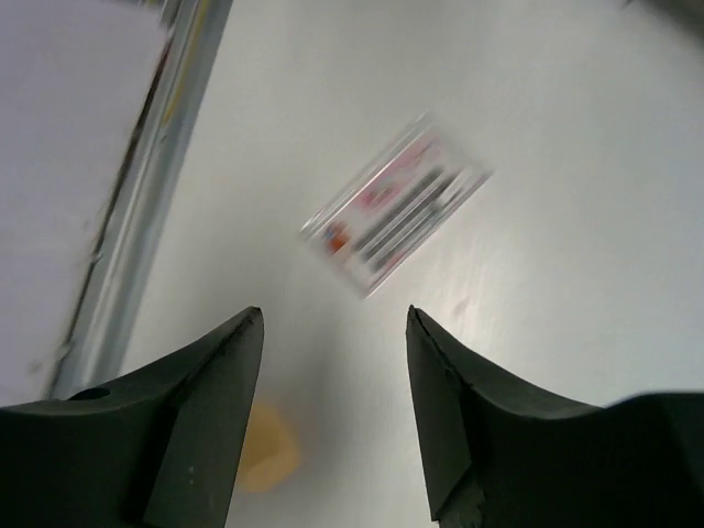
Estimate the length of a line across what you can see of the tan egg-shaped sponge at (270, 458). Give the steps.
Real span ≈ 5.1 cm
Edge pixels: (264, 492), (280, 414)
Span in pixels = sqrt((280 - 264)^2 + (492 - 414)^2) = 80 px
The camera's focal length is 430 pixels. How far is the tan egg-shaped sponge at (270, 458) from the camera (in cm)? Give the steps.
Distance from the camera = focal length * real span / span in pixels = 430 * 5.1 / 80 = 27.4 cm
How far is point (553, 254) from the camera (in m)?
0.28
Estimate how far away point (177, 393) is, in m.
0.08
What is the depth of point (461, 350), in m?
0.11
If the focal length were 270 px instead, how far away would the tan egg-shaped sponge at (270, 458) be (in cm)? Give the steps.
Distance from the camera = focal length * real span / span in pixels = 270 * 5.1 / 80 = 17.2 cm
